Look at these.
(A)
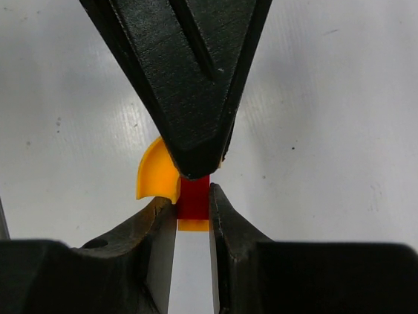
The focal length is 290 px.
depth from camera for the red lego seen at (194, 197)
around 12.1 cm
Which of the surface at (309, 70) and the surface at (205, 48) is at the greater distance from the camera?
the surface at (309, 70)
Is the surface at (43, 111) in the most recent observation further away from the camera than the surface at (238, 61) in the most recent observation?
yep
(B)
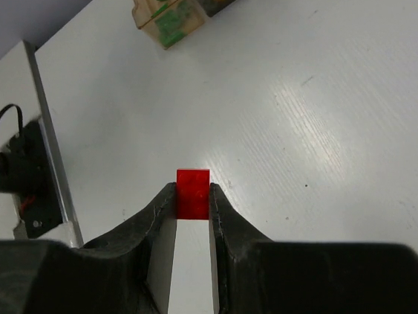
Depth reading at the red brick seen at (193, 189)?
around 13.4 cm
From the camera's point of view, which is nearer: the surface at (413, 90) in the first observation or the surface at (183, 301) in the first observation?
the surface at (183, 301) in the first observation
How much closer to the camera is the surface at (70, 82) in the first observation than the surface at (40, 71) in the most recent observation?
24.5 cm
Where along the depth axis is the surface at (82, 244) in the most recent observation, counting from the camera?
around 43.2 cm
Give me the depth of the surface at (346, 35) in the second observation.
around 33.4 cm
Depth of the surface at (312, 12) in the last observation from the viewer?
around 35.6 cm
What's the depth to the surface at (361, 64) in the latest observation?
around 32.2 cm
